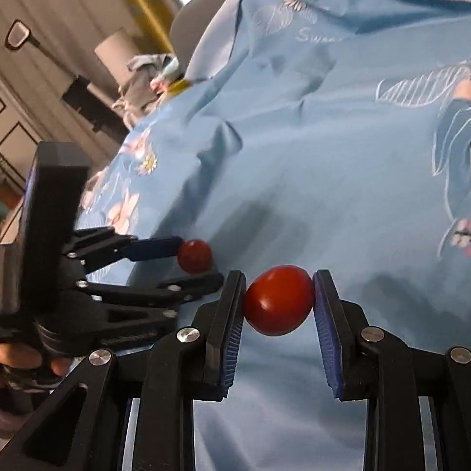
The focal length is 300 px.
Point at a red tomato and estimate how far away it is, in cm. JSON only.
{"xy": [279, 301], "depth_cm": 10.6}
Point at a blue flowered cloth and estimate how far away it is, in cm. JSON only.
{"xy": [335, 135], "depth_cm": 29.1}
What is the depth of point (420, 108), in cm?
24.7
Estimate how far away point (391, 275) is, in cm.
17.6
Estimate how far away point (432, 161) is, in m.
0.219
